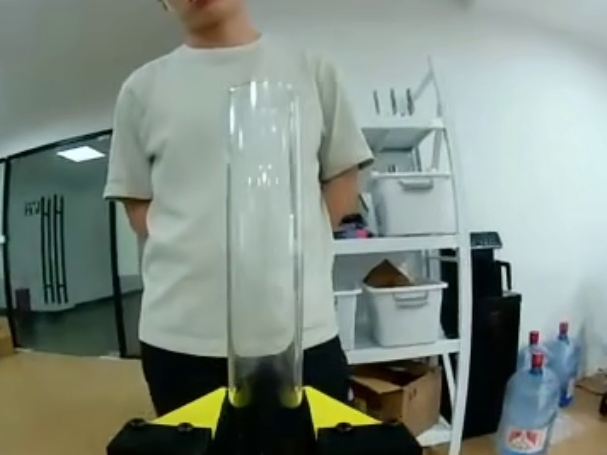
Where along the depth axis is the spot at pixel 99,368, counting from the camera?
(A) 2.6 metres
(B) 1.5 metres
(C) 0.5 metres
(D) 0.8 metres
A
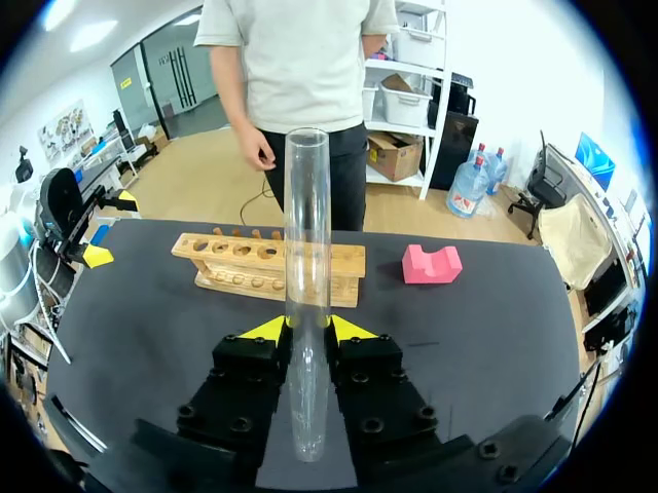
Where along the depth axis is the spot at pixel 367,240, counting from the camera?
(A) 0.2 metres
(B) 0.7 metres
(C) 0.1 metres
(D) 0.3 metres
D
